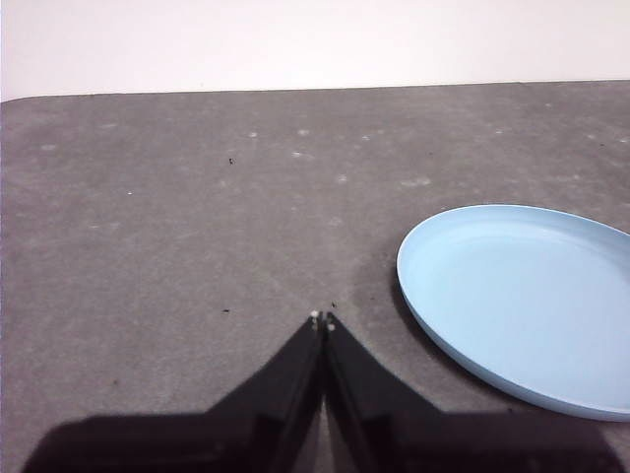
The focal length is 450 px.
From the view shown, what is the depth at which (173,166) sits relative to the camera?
49.6cm

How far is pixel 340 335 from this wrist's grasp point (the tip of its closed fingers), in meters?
0.019

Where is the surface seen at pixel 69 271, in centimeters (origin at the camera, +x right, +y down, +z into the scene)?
(-18.9, 2.5, 33.5)

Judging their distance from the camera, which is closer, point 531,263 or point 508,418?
point 508,418

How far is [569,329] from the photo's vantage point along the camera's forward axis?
0.949 ft

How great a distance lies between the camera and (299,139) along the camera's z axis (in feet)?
1.876

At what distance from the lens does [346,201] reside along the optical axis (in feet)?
1.434

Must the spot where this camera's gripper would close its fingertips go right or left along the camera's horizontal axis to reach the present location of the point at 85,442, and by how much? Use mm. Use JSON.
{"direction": "left", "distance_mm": 28}

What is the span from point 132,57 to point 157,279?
50.5 centimetres

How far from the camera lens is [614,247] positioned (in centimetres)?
34.6

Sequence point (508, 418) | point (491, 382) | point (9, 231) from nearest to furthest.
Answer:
point (508, 418) < point (491, 382) < point (9, 231)

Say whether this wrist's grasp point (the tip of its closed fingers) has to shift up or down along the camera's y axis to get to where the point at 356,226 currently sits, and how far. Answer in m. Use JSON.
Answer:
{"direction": "up", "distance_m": 0.037}

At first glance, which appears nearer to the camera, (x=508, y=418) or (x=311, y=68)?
(x=508, y=418)

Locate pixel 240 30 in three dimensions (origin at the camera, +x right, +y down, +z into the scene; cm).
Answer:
(-12.7, -32.1, 69.7)

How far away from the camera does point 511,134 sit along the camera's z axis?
1.974ft

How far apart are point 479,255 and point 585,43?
679 mm

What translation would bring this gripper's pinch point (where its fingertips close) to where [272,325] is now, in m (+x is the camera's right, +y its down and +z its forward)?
(-0.033, 0.031, 0.159)

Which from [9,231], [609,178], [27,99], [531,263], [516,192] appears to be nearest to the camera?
[531,263]

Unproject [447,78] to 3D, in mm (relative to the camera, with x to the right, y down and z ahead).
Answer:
(222, -284, 801)

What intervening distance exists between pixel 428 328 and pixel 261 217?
200mm

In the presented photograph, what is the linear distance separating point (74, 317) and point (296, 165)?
284 mm

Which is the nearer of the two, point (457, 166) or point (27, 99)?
point (457, 166)

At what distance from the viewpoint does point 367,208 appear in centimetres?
42.7

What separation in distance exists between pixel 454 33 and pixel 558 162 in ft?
1.141

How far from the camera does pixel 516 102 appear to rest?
717 millimetres

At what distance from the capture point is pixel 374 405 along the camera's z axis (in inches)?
3.17

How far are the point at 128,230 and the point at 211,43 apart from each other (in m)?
0.433
